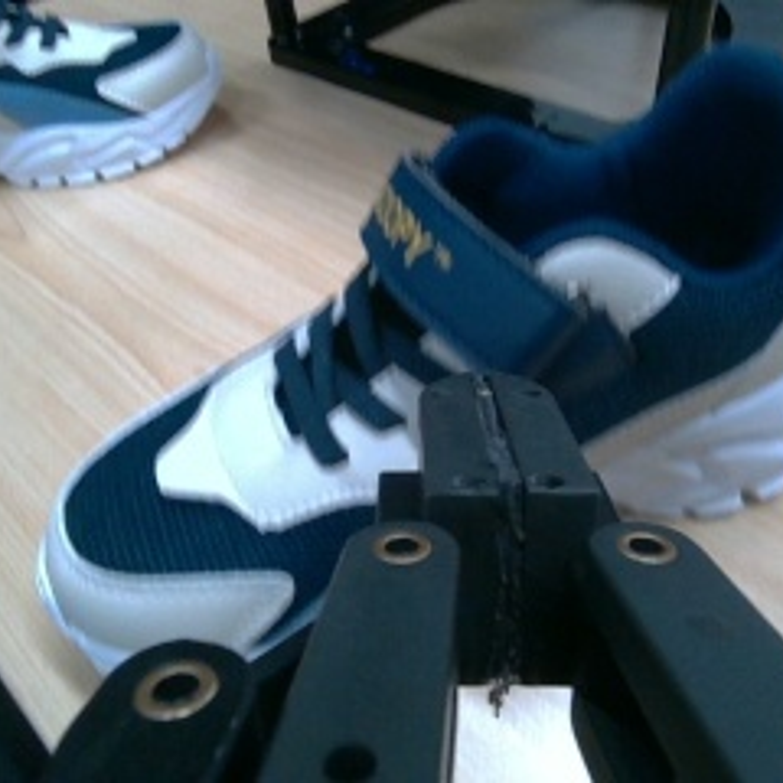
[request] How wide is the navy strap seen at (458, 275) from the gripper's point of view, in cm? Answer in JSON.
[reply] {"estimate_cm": 2.1}
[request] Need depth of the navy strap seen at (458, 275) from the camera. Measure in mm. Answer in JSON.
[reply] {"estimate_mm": 129}
